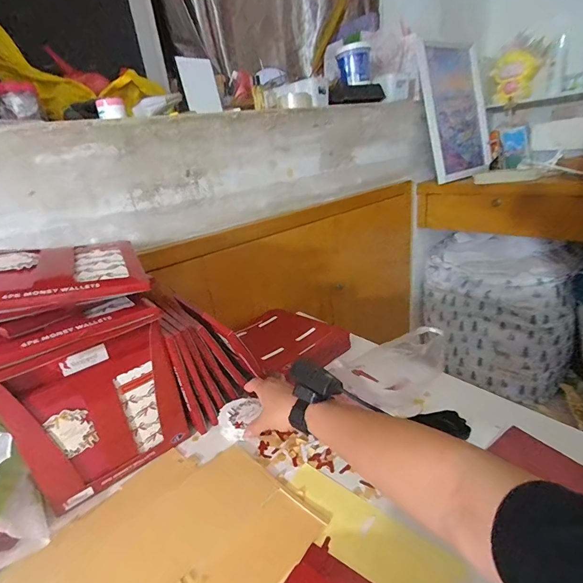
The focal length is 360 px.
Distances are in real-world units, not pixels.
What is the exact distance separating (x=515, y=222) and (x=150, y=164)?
1133 mm

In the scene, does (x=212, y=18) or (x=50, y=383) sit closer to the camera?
(x=50, y=383)

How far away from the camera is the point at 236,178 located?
84.7cm

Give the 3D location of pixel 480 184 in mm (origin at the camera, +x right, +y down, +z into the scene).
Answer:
(615, -347, 1191)

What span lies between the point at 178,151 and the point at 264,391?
0.53 meters

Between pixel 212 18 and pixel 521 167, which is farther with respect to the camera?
pixel 212 18

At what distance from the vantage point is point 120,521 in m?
0.45

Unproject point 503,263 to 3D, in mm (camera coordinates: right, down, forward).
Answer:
(720, -94, 1233)

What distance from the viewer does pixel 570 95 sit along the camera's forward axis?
4.295ft

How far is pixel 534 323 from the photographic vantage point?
1217 millimetres

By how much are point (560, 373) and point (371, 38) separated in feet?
4.48

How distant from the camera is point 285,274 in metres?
1.03

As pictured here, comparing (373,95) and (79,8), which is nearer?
(373,95)

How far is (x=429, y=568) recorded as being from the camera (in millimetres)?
387

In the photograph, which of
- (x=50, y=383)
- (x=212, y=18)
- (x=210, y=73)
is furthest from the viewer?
(x=212, y=18)

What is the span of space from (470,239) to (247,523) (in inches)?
49.38

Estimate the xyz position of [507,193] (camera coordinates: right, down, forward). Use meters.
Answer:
(0.686, -0.309, 1.166)

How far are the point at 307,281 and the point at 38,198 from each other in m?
0.71

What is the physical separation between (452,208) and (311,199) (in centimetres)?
59.8

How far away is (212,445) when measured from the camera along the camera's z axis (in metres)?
0.56

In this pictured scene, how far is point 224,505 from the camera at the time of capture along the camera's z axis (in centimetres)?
46.4

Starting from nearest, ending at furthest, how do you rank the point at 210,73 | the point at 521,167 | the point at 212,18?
the point at 210,73
the point at 521,167
the point at 212,18

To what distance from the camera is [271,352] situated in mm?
734
